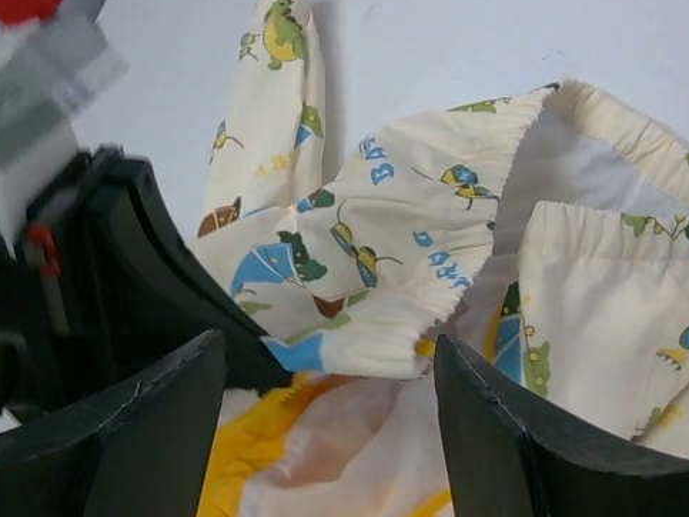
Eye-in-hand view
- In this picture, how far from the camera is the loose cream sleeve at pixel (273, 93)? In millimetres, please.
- 472 mm.
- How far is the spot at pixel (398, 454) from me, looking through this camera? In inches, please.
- I'd say 12.9 in.
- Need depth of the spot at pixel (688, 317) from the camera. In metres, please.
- 0.286 m from the camera.
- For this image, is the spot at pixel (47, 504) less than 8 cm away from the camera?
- Yes.
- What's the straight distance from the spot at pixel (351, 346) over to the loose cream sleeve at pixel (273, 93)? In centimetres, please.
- It comes to 30.3 cm.
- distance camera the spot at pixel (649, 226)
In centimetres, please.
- 28.3 cm.
